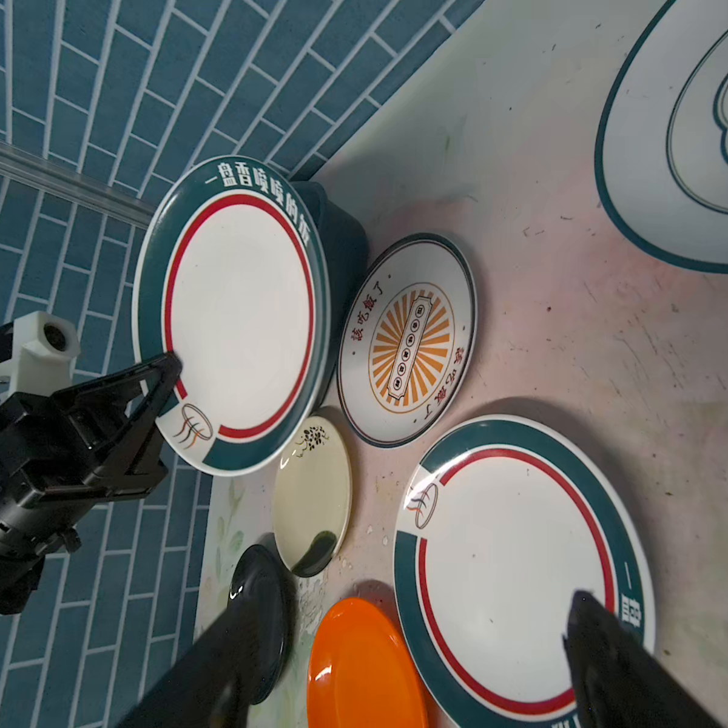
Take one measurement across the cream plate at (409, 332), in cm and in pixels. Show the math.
Real size ~ 18.0 cm
Edges: (382, 446), (433, 235)
Size in pixels = sqrt((433 - 382)**2 + (446 - 235)**2) = 217 px
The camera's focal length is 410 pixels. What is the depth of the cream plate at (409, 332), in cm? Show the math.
Distance = focal length * real size / size in pixels = 410 * 18.0 / 217 = 34.0 cm
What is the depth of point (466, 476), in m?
0.301
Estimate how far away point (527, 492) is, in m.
0.266
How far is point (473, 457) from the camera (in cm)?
29.6
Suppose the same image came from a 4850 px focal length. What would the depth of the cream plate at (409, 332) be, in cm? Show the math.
Distance = focal length * real size / size in pixels = 4850 * 18.0 / 217 = 402.3 cm
